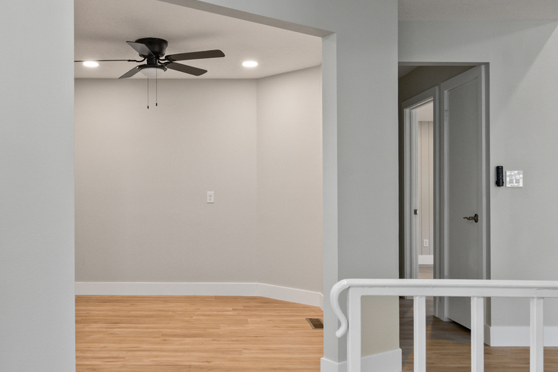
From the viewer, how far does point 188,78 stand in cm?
626

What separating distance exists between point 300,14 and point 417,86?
278 cm

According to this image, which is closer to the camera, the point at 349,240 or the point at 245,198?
the point at 349,240

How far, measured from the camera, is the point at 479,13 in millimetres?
4456

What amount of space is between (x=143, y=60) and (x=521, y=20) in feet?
9.73

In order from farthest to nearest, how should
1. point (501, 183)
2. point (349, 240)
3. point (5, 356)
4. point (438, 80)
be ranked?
point (438, 80) → point (501, 183) → point (349, 240) → point (5, 356)

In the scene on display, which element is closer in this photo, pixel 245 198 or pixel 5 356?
pixel 5 356

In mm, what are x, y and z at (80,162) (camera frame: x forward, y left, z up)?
(6278, 2146, 254)

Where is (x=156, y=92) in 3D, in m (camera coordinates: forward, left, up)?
(6.33, 1.32, 0.98)

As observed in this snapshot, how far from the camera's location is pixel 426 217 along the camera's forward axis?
9499 millimetres

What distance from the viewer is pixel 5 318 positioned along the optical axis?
2.15 m

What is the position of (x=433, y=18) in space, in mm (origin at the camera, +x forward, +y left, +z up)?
(4543, -1078, 1196)

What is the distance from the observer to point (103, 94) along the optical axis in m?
6.27

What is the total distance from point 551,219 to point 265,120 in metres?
2.93

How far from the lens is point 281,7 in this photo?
3309 millimetres

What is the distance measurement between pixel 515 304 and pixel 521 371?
807 millimetres

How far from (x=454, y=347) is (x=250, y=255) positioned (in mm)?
2507

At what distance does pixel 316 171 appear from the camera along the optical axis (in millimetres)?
5974

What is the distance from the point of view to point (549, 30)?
4625 mm

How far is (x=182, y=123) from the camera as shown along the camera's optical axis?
6.37 m

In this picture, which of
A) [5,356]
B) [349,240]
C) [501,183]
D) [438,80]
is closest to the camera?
[5,356]

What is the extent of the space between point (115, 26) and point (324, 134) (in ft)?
6.34

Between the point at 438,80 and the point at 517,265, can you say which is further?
the point at 438,80
